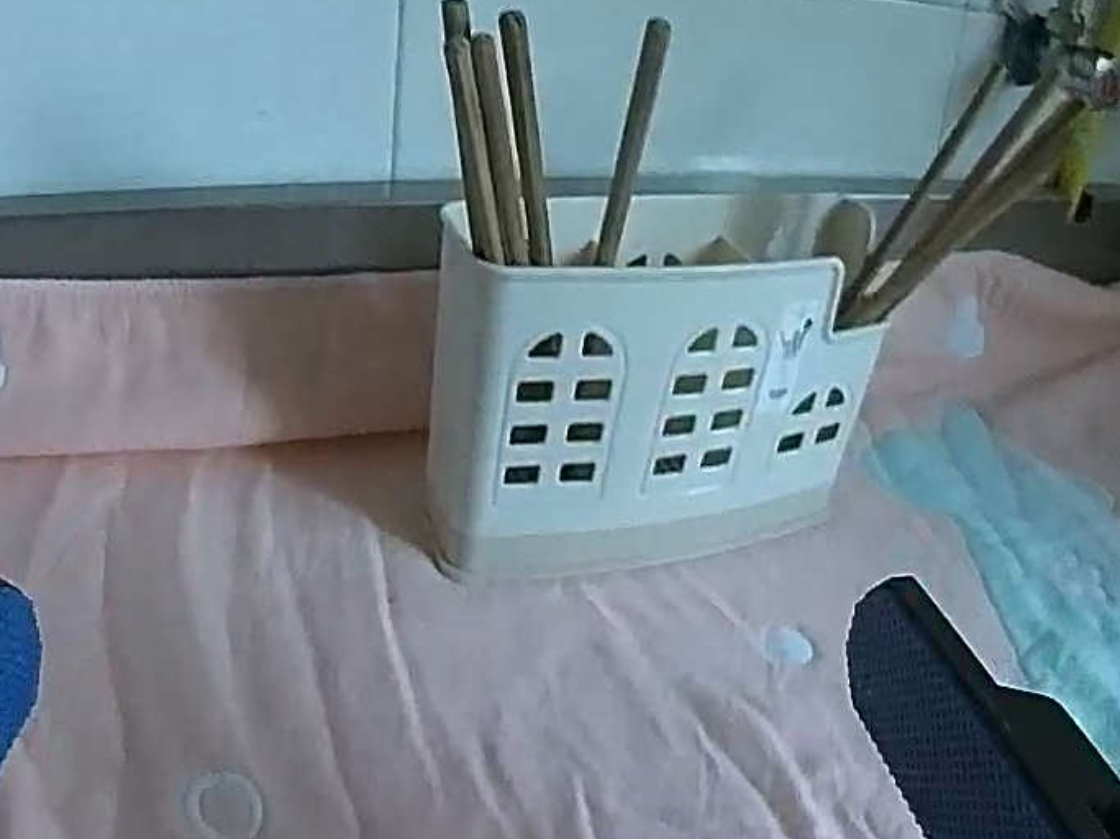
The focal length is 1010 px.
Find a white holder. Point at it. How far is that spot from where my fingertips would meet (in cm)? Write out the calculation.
Where the fingertips would meet: at (441, 565), depth: about 13.1 cm
White holder: at (646, 415), depth: about 38.2 cm
Forward = object depth - fingertip depth = 38.2 - 13.1 = 25.1 cm
Right of the fingertips: about 7.9 cm
Down from the fingertips: about 0.9 cm
Distance = sqrt(forward^2 + right^2 + down^2) = sqrt(25.1^2 + 7.9^2 + 0.9^2) = 26.3 cm
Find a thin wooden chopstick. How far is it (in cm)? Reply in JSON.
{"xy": [528, 126], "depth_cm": 30.1}
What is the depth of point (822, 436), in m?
0.424
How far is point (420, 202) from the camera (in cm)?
47.4
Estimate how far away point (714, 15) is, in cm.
48.5
